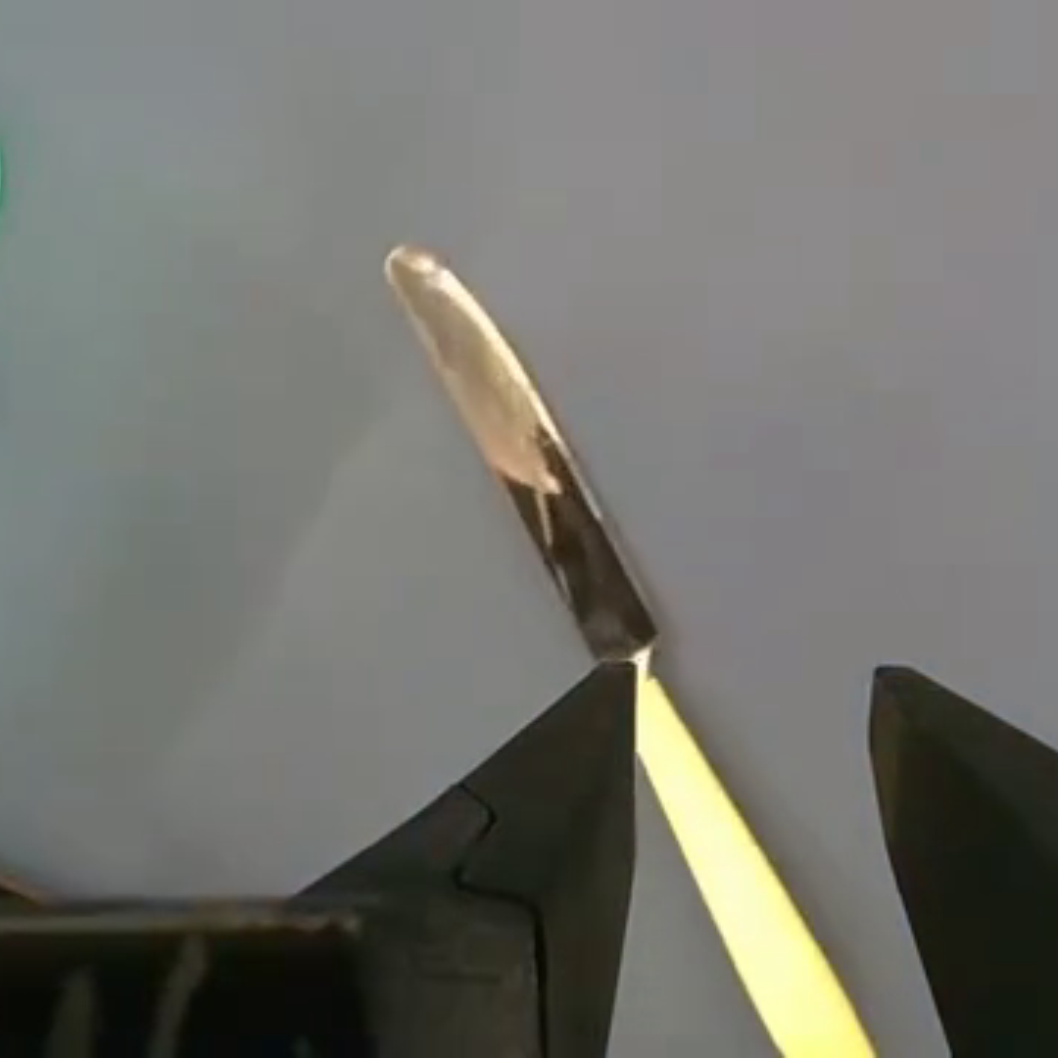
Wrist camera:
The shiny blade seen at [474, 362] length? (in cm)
10.4 cm
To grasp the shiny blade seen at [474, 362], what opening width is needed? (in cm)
1.7 cm
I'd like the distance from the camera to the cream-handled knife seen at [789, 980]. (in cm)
23.3 cm
